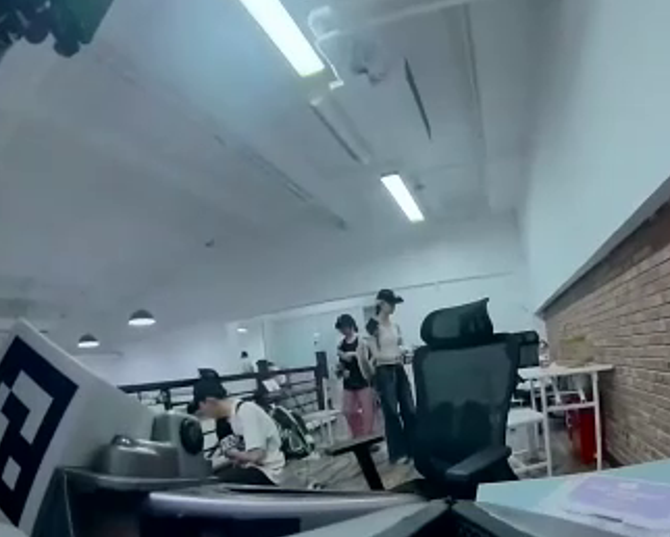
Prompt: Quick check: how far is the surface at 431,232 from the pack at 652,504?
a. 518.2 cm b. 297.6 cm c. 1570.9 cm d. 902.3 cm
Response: a

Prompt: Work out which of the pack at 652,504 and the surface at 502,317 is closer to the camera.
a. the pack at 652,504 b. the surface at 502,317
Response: a

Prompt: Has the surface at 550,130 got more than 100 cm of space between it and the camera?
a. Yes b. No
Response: a

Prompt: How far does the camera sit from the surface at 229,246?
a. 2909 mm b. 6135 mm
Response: b

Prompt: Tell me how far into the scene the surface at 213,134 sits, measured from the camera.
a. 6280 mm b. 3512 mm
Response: b

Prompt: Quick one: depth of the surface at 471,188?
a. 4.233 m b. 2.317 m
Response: a

